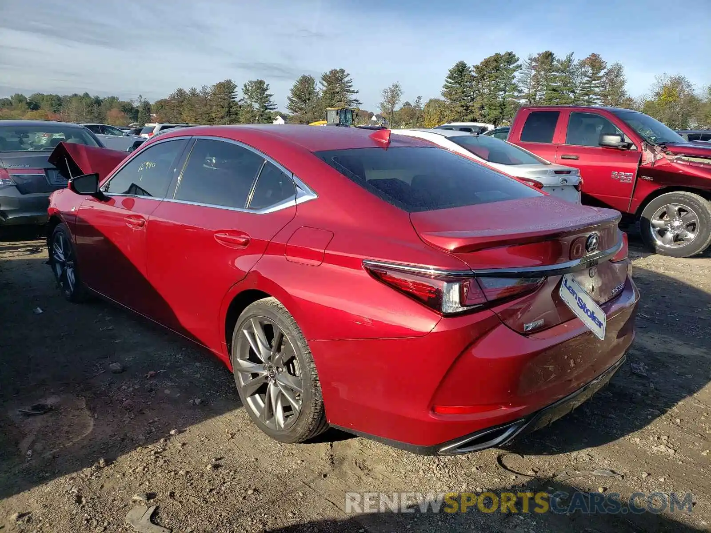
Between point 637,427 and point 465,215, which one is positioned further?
point 637,427

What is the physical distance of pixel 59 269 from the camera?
5.05 metres

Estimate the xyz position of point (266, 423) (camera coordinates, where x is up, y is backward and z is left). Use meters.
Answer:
(-0.83, -2.81, 0.47)

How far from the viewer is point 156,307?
3.68 metres

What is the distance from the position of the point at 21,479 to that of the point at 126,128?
4293 cm

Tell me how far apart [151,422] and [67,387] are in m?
0.80

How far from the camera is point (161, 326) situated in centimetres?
369

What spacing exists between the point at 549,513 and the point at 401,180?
5.52 ft

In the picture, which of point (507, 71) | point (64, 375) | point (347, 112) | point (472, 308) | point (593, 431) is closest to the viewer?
point (472, 308)

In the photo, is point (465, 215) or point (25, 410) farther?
point (25, 410)

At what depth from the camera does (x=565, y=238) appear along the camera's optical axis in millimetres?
2256

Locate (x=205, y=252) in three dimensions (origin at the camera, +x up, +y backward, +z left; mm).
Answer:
(79, -3092, 869)

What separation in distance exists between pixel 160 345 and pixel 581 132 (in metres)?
6.76

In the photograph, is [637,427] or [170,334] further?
[170,334]

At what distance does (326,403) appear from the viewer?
244 cm

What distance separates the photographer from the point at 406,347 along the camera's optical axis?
2.09 meters

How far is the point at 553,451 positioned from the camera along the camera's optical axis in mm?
2705

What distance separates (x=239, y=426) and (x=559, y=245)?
76.2 inches

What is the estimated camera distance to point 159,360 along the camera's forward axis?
3787 millimetres

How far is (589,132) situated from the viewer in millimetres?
7863

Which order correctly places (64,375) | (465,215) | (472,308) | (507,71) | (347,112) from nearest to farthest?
(472,308) → (465,215) → (64,375) → (347,112) → (507,71)

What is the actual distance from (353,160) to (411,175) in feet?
1.06

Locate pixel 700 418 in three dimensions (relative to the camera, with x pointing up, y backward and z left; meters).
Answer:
(-0.88, -3.07, -1.99)
